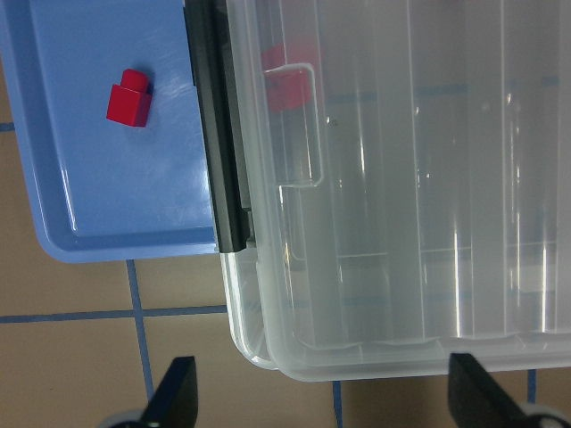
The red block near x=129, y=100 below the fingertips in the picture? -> no
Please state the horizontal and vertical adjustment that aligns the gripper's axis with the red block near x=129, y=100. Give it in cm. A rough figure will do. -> left 18, up 15
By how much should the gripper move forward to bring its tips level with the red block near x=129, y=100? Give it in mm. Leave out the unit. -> 288
